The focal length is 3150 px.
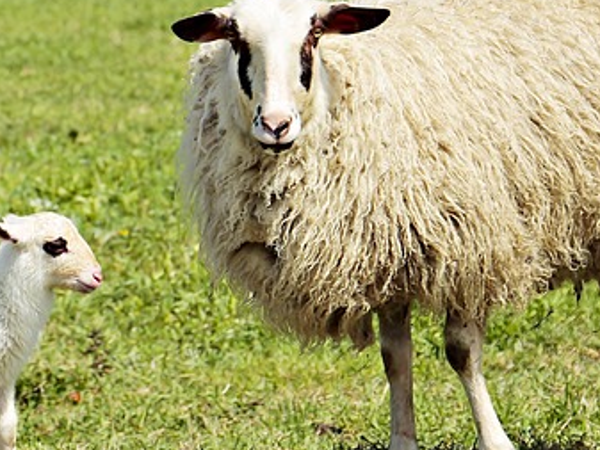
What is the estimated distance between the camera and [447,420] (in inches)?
530

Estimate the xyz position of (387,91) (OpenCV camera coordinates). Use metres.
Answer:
(0.31, -0.48, 11.32)

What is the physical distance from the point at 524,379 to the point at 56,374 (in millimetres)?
2186

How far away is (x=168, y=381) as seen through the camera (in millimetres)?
14792

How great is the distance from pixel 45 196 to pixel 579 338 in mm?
4554

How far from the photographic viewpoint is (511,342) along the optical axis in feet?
51.9

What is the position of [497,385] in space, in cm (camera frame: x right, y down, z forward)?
(92, 74, 1461)

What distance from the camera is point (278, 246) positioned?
11.1 m

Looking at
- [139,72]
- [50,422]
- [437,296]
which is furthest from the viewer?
[139,72]

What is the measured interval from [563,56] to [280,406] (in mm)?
2812

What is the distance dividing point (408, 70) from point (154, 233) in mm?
6634

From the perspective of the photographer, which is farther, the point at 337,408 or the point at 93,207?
the point at 93,207

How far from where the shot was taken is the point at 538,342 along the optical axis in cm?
1576

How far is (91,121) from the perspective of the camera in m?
24.1

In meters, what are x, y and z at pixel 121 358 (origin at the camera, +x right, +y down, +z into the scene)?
(-0.86, 0.64, 15.13)

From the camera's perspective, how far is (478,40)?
11.9 metres

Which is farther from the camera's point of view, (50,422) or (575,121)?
(50,422)

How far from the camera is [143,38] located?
3197cm

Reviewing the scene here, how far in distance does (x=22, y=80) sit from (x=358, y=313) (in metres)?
17.0

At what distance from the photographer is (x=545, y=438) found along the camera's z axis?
1275 cm

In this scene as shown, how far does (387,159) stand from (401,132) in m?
0.20

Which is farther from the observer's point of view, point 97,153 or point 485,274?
point 97,153

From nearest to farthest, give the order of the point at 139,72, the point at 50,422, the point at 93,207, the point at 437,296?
the point at 437,296, the point at 50,422, the point at 93,207, the point at 139,72
